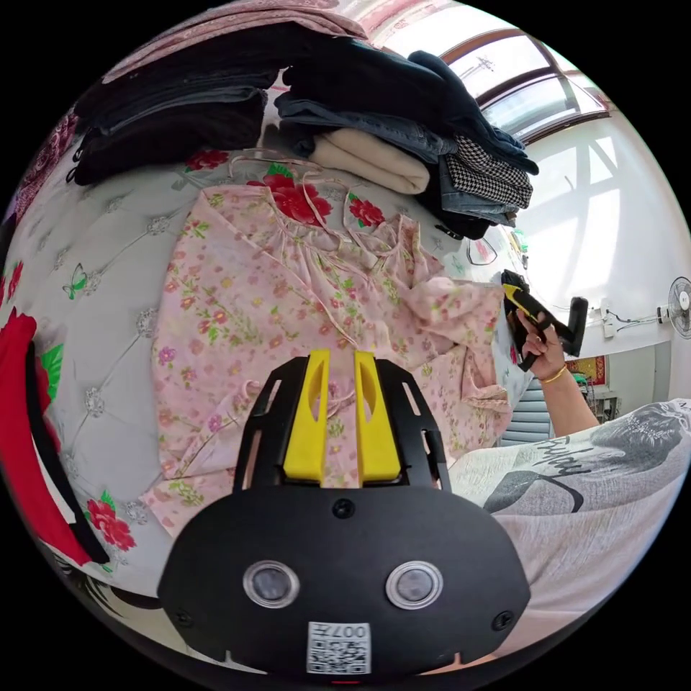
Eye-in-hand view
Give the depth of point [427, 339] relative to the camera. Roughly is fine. About 33 cm.
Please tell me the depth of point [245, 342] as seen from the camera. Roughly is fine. About 19 cm.
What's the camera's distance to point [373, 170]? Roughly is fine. About 31 cm.
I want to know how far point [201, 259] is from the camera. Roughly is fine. About 18 cm.
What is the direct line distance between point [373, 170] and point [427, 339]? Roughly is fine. About 36 cm.
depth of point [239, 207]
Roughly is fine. About 21 cm.
